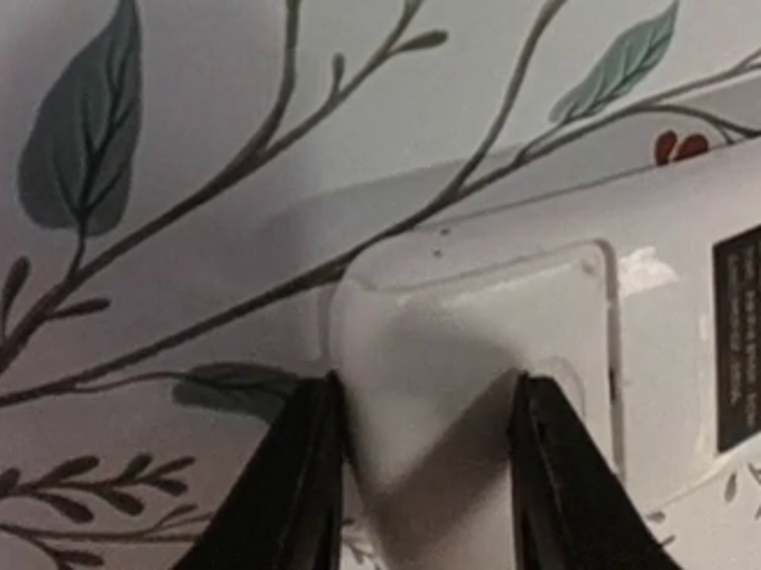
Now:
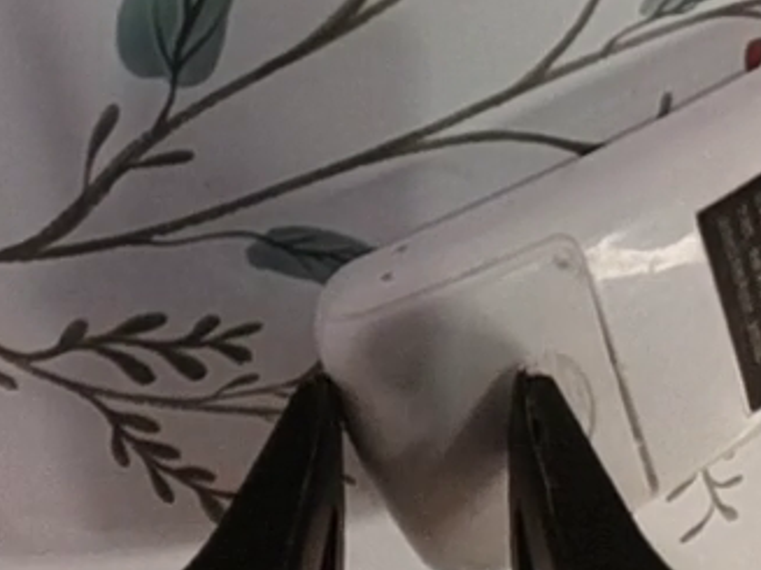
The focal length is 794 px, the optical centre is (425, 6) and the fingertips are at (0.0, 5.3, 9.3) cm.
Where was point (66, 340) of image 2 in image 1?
[0, 488]
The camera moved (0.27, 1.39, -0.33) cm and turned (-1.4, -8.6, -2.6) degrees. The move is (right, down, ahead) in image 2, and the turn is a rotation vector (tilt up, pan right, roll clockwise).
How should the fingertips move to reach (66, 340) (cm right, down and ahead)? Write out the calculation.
In image 1: (0, 488)
Lens distortion: too large to triangulate
Depth ~ 9.4 cm
Right of the camera ~ -4.9 cm
Down from the camera ~ 4.6 cm
From the fingertips = (right, down, depth) - fingertips = (-4.9, 4.6, 9.4) - (0.0, 5.3, 9.3) = (-4.9, -0.7, 0.1) cm
Between the fingers? maybe
